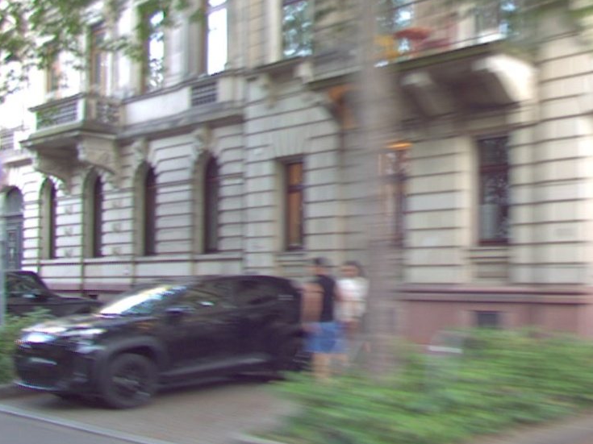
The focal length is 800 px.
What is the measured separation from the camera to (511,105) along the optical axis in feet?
41.0

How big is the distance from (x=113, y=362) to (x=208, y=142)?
31.4ft

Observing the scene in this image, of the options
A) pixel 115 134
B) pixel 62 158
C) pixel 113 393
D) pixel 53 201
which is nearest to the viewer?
pixel 113 393

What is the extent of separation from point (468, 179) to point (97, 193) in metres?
13.1

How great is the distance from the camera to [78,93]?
23472mm

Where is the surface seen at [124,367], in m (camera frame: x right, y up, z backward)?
(-1.97, -1.67, -9.92)

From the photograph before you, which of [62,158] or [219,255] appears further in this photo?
[62,158]

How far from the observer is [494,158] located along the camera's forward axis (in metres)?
14.8

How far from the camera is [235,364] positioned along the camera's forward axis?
11.0 meters

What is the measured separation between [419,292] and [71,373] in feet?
20.3

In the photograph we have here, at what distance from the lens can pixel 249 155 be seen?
57.5ft

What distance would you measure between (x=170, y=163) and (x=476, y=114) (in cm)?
900

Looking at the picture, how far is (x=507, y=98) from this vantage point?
12156mm

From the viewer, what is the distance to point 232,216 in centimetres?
1804

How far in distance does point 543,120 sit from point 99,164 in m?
12.6

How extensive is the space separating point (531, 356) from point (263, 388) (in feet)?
15.7

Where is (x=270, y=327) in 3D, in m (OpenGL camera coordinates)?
(-0.33, -1.42, -11.32)

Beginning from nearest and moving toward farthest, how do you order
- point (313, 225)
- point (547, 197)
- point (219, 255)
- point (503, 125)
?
point (547, 197)
point (503, 125)
point (313, 225)
point (219, 255)

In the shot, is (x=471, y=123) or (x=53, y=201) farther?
(x=53, y=201)

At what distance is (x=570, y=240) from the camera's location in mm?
11514

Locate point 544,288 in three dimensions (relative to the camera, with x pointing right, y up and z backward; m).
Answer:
(3.80, -0.97, -11.94)

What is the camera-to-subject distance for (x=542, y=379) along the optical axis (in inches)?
297

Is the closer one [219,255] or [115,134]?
[219,255]
